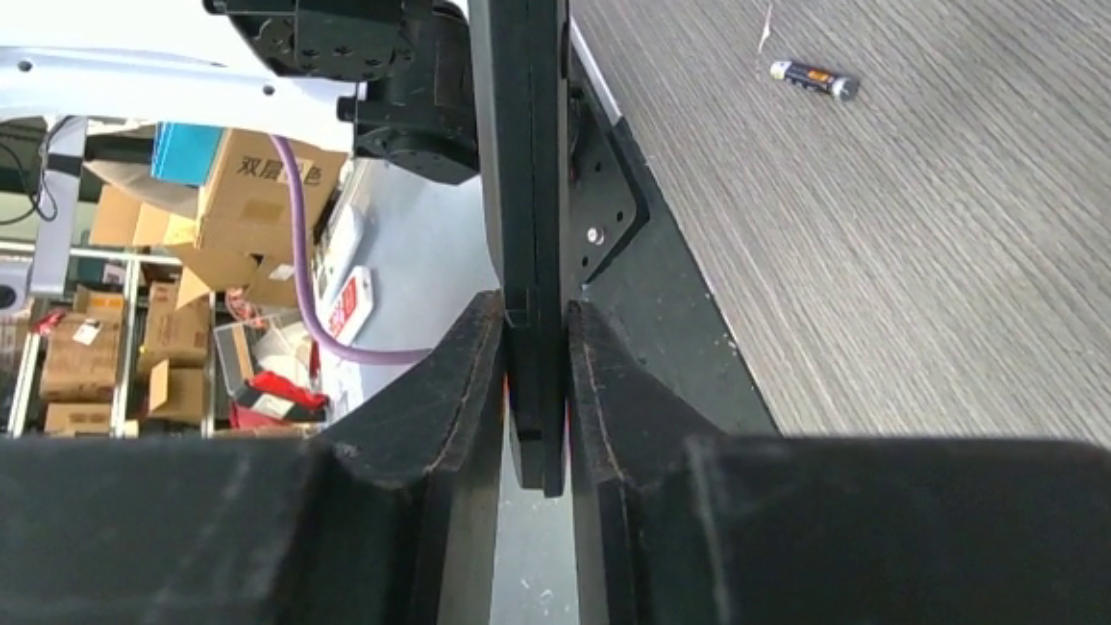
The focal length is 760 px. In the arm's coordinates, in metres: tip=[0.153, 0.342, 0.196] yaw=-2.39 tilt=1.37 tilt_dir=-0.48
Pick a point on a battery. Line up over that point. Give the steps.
Battery: at (810, 77)
Where the gripper would land: (1017, 366)
Error right in the image ≈ -0.057 m
Error up in the image ≈ 0.125 m
Image right, in the arm's axes = (cos(yaw), sin(yaw)) = (cos(-2.39), sin(-2.39)) = (-0.731, -0.683)
Image up, in the arm's axes = (-sin(yaw), cos(yaw)) = (0.683, -0.731)
Move = error right × image right + error up × image up = -0.057 × (-0.731, -0.683) + 0.125 × (0.683, -0.731) = (0.127, -0.052) m
New position = tip + move = (0.153, 0.342) + (0.127, -0.052) = (0.280, 0.290) m
Length of the move = √(0.127² + (-0.052)²) = 0.137 m
Lined up before moving (within 0.02 m)? 0.137 ≥ 0.02, so no
